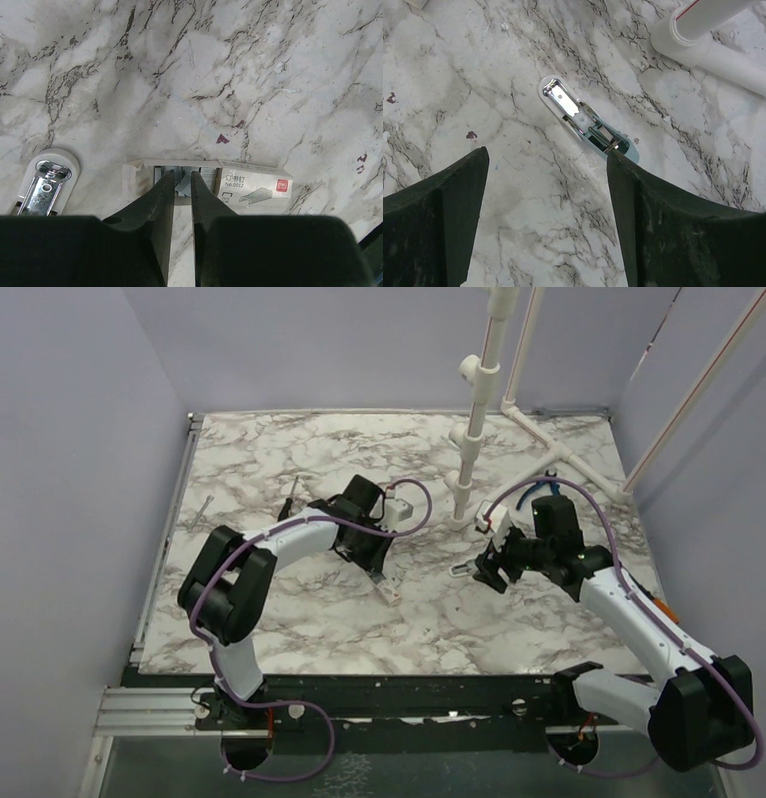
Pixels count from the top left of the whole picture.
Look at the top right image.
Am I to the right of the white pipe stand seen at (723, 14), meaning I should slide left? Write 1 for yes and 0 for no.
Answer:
0
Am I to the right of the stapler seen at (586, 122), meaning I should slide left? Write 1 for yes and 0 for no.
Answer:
0
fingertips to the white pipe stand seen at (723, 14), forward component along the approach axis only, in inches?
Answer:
Along where the gripper points, the separation between its tips and the white pipe stand seen at (723, 14) is 3.2in.
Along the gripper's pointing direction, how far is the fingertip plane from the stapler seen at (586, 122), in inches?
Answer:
In the gripper's forward direction, the gap from the tips to the stapler seen at (586, 122) measures 2.9in.
